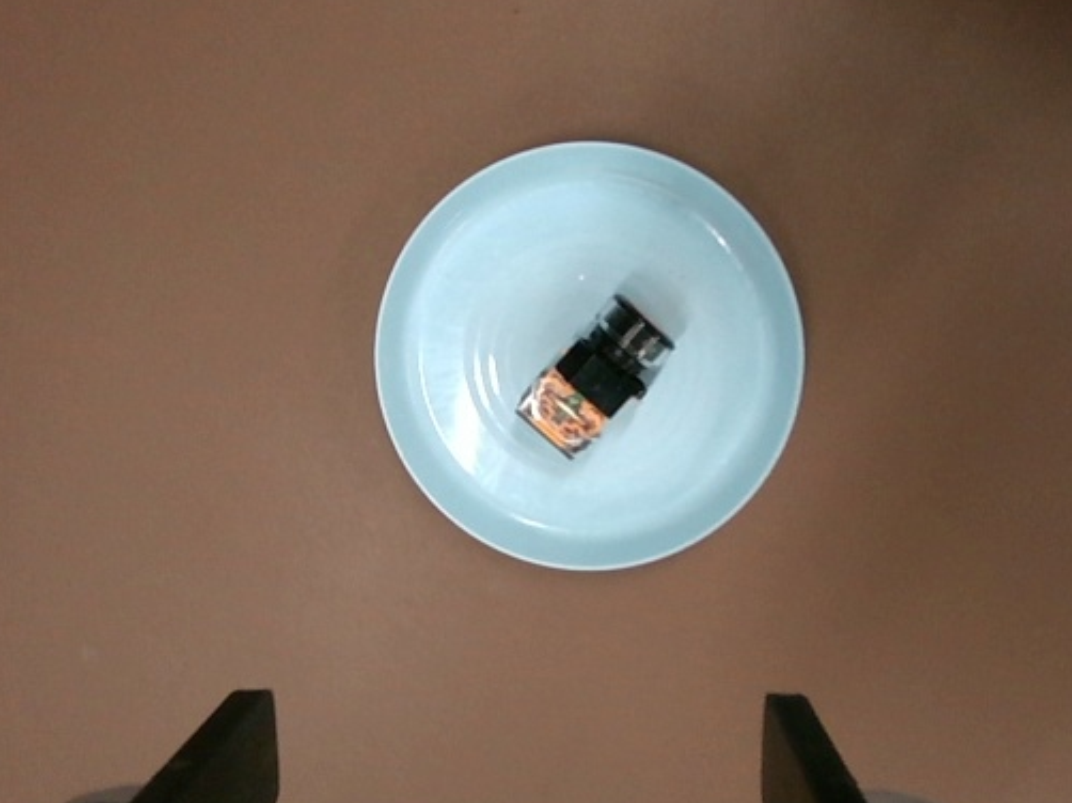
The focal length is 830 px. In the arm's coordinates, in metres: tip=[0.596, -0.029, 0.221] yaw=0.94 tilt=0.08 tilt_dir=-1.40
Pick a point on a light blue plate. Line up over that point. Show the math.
Light blue plate: pixel (507, 272)
Going straight down, the gripper lands at: (576, 492)
Error right in the image ≈ -0.029 m
Error up in the image ≈ 0.100 m
Image right, in the arm's axes = (cos(yaw), sin(yaw)) = (cos(0.94), sin(0.94)) = (0.590, 0.808)
Image up, in the arm's axes = (-sin(yaw), cos(yaw)) = (-0.808, 0.590)
Move = error right * image right + error up * image up = -0.029 * (0.590, 0.808) + 0.100 * (-0.808, 0.590) = (-0.098, 0.036) m
New position = tip + move = (0.596, -0.029) + (-0.098, 0.036) = (0.498, 0.007) m
Distance to move = sqrt((-0.098)^2 + 0.036^2) = 0.104 m
Lined up to begin with (within 0.02 m)? 0.104 >= 0.02, so no
